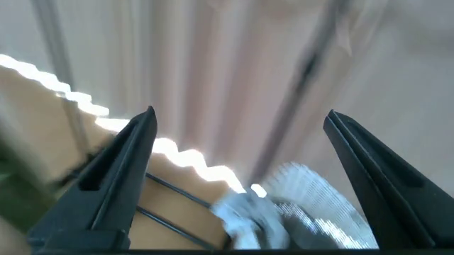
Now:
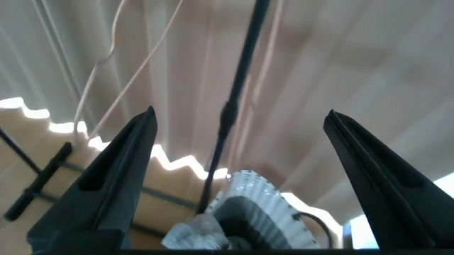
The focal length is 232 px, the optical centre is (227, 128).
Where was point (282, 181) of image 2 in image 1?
hidden
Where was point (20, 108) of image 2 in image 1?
[80, 100]
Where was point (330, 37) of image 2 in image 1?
[397, 25]
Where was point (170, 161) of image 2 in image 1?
[208, 166]
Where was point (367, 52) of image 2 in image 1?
[436, 41]
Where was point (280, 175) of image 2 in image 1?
hidden
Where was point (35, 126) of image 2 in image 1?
[88, 117]
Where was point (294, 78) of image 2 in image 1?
[353, 73]
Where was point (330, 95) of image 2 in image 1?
[391, 94]
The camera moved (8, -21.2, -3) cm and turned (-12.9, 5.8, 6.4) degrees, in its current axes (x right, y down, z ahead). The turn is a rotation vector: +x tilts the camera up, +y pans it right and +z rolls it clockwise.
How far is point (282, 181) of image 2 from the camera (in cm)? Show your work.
Same point in image 1: hidden, so can't triangulate
Depth by eye ≈ 120.9 cm
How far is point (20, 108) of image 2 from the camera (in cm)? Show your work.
Same point in image 1: (80, 100)
Lens distortion: small
With the camera's turn undone = (80, 100) rotated by (12.9, -5.8, -6.4) degrees = (31, 61)
Disparity in y = 61 - 108 = -47 px
Pixels from centre = 61 - 128 = -67 px
Depth = (focal length · move down - pixels from centre · move ahead) / disparity = (232 · (-21.2) - (-67) · (-3)) / (-47) = (-4918.4 - 201) / (-47) = -5119.4 / (-47) = 108.9 cm
